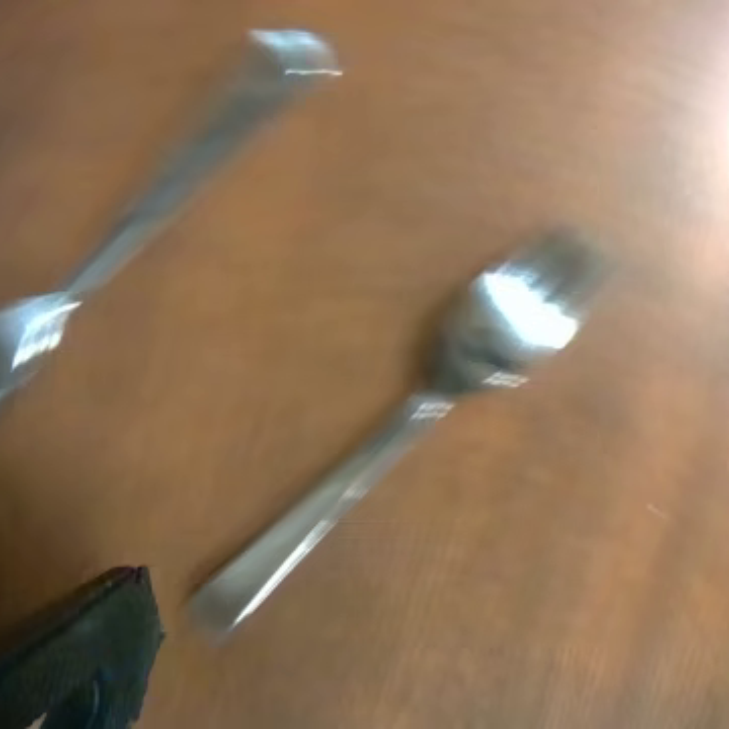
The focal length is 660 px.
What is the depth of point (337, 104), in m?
0.214
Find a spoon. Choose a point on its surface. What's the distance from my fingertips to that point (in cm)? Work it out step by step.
Where the fingertips would meet: pixel (460, 603), depth ≈ 9.5 cm
Spoon: pixel (515, 320), depth ≈ 21.7 cm
Ahead = object depth − fingertip depth = 21.7 − 9.5 = 12.2 cm
Right of the fingertips ≈ 1.8 cm
Down from the fingertips ≈ -4.8 cm
Distance = √(ahead² + right² + down²) = √(12.2² + 1.8² + (-4.8)²) = 13.2 cm
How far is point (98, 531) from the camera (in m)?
0.229
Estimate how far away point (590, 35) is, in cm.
20.9
